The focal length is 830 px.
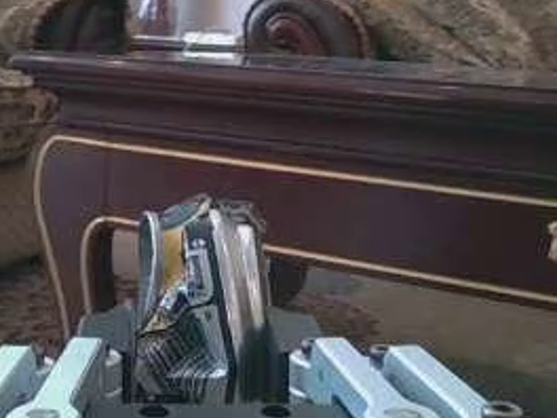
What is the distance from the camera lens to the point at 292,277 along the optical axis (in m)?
1.657

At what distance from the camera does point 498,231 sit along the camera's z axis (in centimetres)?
82.8

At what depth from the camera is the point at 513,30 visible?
2.067 meters

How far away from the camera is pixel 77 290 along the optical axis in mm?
1031

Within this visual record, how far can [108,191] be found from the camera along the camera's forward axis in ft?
3.229

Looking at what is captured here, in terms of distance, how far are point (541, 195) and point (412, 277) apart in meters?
0.149

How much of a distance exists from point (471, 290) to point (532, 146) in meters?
0.154

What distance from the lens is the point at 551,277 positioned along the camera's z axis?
0.822m

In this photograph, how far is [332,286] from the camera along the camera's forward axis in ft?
6.091

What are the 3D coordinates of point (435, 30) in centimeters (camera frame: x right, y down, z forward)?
(37.5, -43.5, 205.0)

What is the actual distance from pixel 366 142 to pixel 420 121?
0.061 meters

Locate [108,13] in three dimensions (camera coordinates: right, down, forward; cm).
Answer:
(-37.5, -43.3, 177.6)

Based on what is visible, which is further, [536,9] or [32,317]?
[536,9]

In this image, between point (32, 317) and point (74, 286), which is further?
point (32, 317)

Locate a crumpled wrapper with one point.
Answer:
(197,296)

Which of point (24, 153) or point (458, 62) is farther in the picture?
point (458, 62)

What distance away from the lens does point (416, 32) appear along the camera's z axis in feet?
6.712

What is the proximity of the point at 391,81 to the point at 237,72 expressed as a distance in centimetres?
16.0
